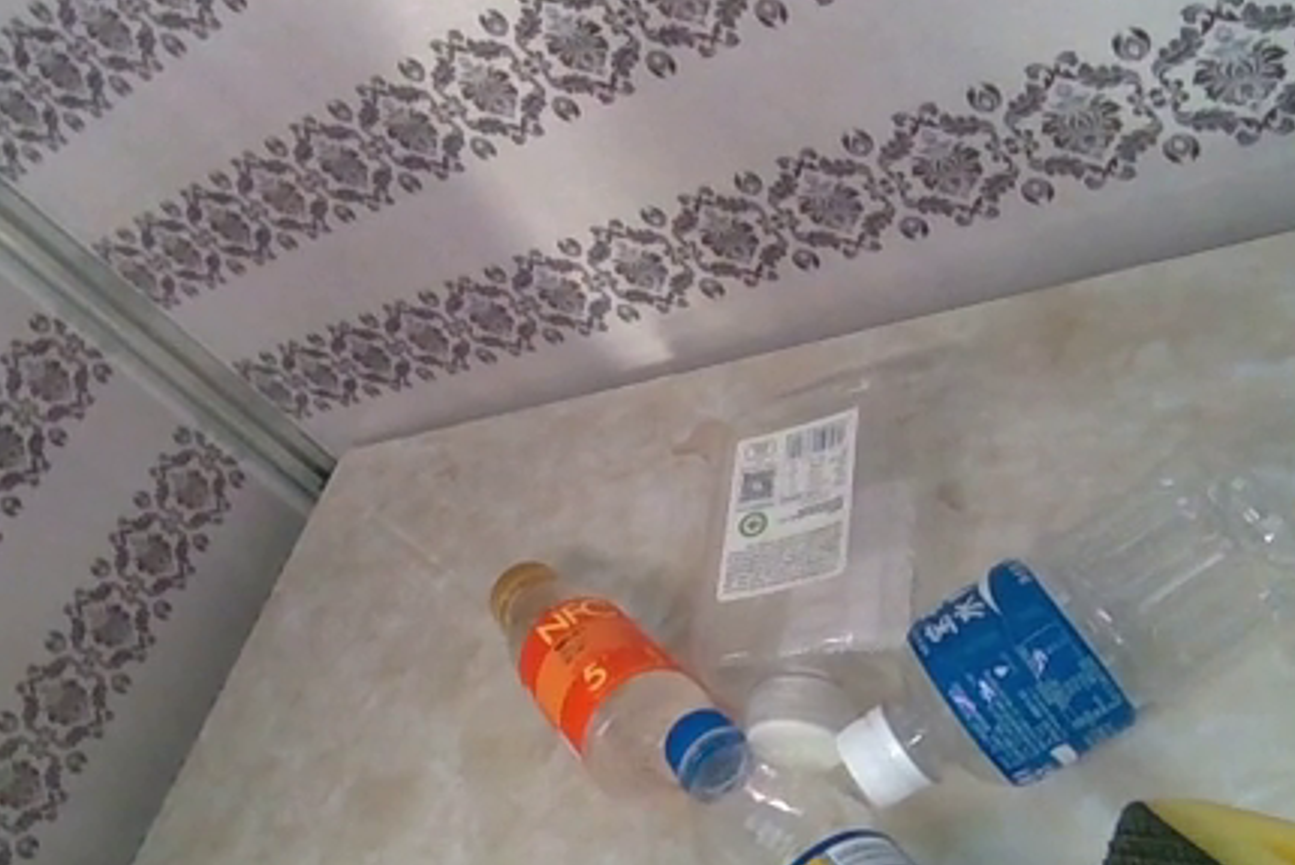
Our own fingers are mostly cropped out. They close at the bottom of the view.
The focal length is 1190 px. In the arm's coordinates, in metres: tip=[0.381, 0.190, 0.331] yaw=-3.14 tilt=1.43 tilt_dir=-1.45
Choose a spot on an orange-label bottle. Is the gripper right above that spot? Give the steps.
Orange-label bottle: at (585, 649)
Spot straight below the gripper: below the image
Offset right in the image ≈ -0.166 m
Offset up in the image ≈ 0.292 m
Image right, in the arm's axes = (cos(yaw), sin(yaw)) = (cos(-3.14), sin(-3.14)) = (-1.000, -0.002)
Image up, in the arm's axes = (-sin(yaw), cos(yaw)) = (0.002, -1.000)
Move = offset right * image right + offset up * image up = -0.166 * (-1.000, -0.002) + 0.292 * (0.002, -1.000) = (0.167, -0.292) m
New position = tip + move = (0.381, 0.190) + (0.167, -0.292) = (0.548, -0.102) m
Distance to move = sqrt(0.167^2 + (-0.292)^2) = 0.336 m
Lined up (within 0.02 m)? 0.336 >= 0.02, so no
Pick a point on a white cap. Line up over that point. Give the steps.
White cap: at (877, 764)
Spot straight below the gripper: below the image
Offset right in the image ≈ -0.064 m
Offset up in the image ≈ 0.197 m
Image right, in the arm's axes = (cos(yaw), sin(yaw)) = (cos(-3.14), sin(-3.14)) = (-1.000, -0.002)
Image up, in the arm's axes = (-sin(yaw), cos(yaw)) = (0.002, -1.000)
Move = offset right * image right + offset up * image up = -0.064 * (-1.000, -0.002) + 0.197 * (0.002, -1.000) = (0.064, -0.197) m
New position = tip + move = (0.381, 0.190) + (0.064, -0.197) = (0.445, -0.007) m
Distance to move = sqrt(0.064^2 + (-0.197)^2) = 0.207 m
Lined up before moving (within 0.02 m)? 0.207 >= 0.02, so no
